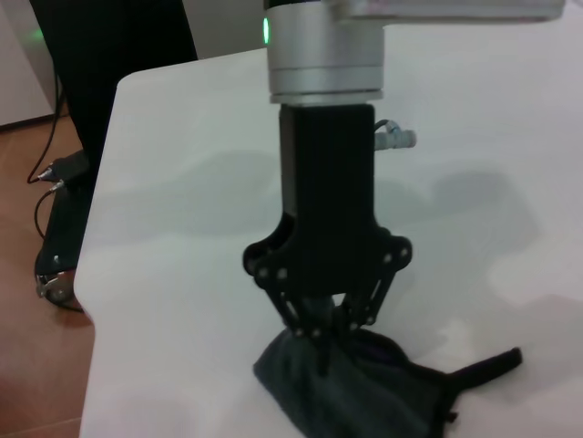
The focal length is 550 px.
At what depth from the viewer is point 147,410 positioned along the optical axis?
1.111 feet

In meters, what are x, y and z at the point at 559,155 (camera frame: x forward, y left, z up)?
(0.472, -0.222, 0.055)

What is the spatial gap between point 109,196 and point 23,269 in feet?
4.549

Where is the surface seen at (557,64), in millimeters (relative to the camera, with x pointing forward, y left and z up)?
(587, -274, 165)

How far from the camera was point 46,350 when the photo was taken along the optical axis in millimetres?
1463

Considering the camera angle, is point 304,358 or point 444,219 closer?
point 304,358

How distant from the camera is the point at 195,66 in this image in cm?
68.8

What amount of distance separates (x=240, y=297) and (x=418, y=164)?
0.663ft

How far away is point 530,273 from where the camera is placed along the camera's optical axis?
381 millimetres

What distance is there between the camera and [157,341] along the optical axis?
37.6 centimetres

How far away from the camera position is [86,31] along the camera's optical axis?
4.732 feet

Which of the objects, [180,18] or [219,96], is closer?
[219,96]

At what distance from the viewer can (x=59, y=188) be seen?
1.764 metres

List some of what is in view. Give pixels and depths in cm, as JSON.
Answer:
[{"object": "rag", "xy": [364, 397], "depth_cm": 32.3}]

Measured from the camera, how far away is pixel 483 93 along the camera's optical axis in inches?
22.11

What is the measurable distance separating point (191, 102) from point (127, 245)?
227 mm

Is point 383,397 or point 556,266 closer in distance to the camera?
point 383,397

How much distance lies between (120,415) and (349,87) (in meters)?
0.236
